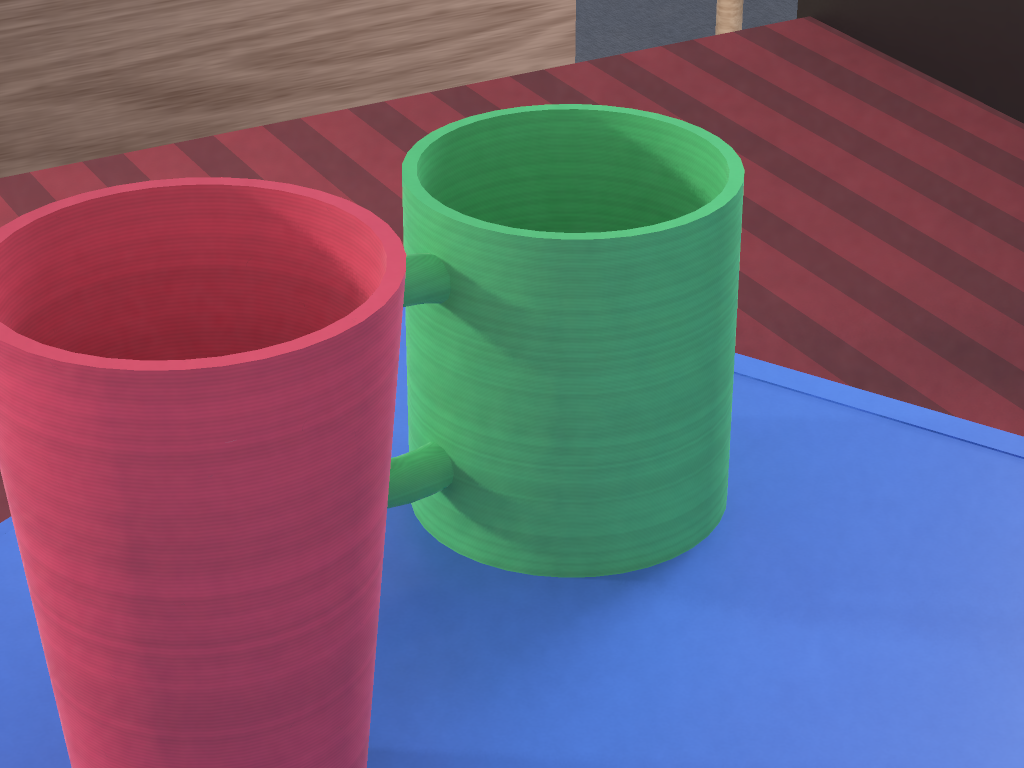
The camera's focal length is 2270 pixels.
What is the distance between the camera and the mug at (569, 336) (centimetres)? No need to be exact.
About 44 centimeters

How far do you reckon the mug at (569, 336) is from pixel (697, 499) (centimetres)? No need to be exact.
About 5 centimeters

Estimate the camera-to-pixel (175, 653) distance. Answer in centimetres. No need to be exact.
About 35 centimeters

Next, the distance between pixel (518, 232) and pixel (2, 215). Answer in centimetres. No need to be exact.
About 63 centimeters

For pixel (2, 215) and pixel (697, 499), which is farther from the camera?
Pixel (2, 215)

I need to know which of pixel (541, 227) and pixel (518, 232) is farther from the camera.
Pixel (541, 227)

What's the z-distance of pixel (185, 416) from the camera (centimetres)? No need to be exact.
About 32 centimeters

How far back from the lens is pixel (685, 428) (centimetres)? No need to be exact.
About 46 centimeters

